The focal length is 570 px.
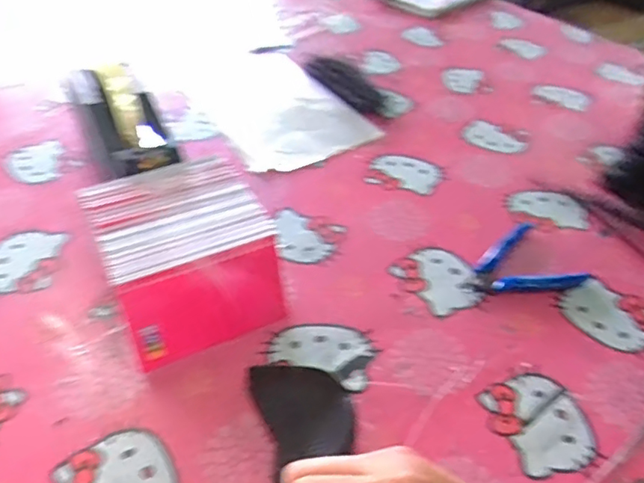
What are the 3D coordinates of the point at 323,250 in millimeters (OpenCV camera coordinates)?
(1, 8, 552)

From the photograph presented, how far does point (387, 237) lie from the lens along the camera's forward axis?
580mm

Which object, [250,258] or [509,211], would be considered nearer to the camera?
[250,258]

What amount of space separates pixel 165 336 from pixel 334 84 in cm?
46.3

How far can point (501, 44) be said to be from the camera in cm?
93.9

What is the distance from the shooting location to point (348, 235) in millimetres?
570

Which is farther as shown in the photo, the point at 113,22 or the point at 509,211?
the point at 113,22

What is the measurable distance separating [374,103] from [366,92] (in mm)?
26

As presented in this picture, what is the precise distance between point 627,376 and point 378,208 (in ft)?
0.890

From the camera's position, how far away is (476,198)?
63.1cm

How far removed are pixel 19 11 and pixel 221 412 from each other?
923mm

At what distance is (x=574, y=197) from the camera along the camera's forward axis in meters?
0.633

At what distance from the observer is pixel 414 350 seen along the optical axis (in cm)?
47.3

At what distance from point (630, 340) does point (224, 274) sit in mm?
350

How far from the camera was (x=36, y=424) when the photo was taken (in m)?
0.403

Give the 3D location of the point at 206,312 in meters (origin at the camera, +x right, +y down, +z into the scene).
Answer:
(-0.093, 0.057, 0.452)

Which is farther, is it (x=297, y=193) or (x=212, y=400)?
(x=297, y=193)

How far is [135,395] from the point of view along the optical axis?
1.389 feet

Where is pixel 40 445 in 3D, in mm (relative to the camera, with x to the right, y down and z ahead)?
(-198, 143, 393)

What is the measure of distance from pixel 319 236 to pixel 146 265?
0.193 metres

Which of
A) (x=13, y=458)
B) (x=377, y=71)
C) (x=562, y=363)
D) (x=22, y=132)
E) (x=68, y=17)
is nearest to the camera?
(x=13, y=458)

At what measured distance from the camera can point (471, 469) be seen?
1.329 feet

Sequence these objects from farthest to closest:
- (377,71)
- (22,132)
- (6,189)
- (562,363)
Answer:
1. (377,71)
2. (22,132)
3. (6,189)
4. (562,363)
